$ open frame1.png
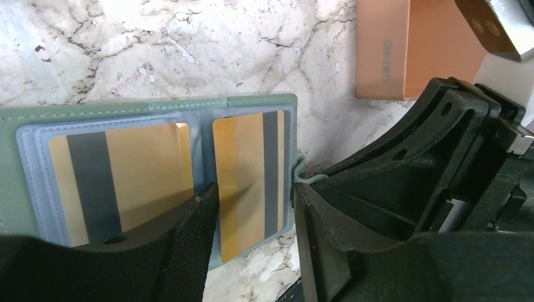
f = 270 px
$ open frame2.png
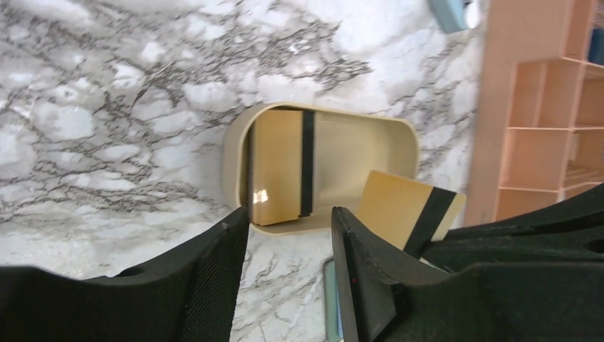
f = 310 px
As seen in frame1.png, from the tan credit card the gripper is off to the right.
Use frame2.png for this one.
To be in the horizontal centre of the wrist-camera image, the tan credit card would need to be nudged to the left.
